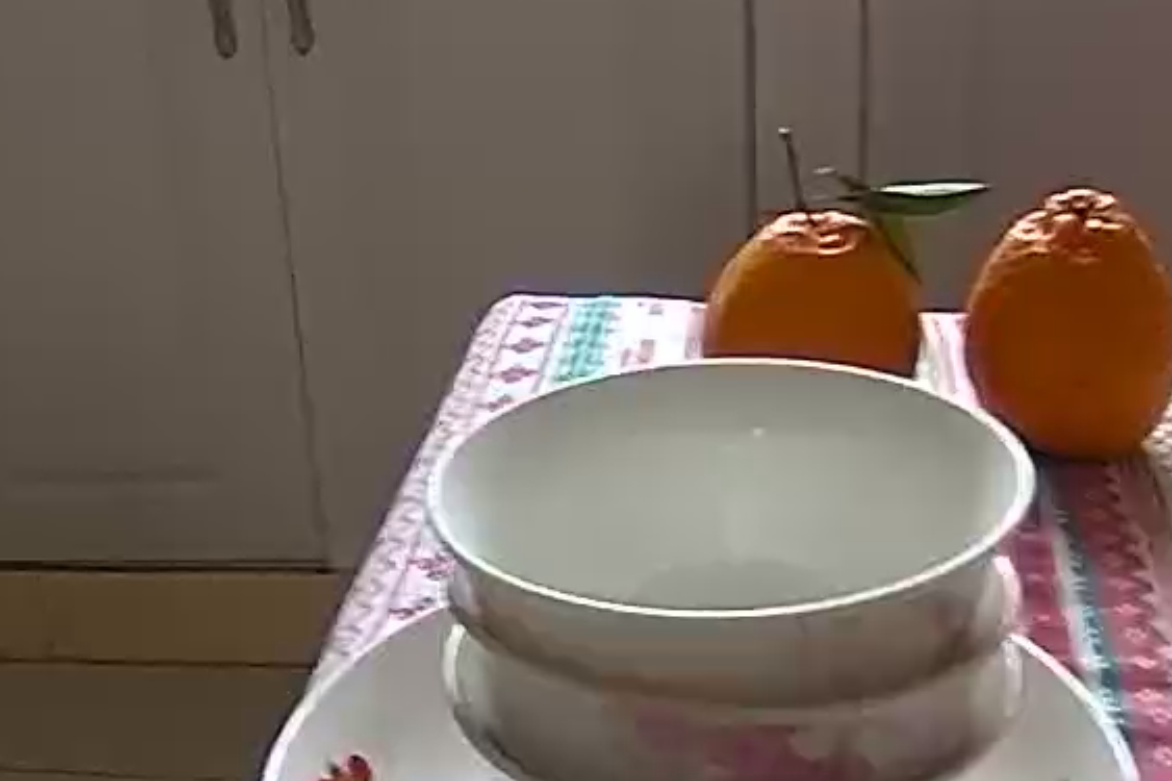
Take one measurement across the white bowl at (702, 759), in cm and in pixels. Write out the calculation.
Physical size ≈ 9.7 cm
Opposite edges: (476, 738), (1017, 682)
Size in the image = sqrt((1017 - 476)^2 + (738 - 682)^2) = 544 px
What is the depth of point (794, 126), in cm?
112.8
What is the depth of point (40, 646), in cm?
146.9
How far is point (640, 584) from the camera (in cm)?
30.9
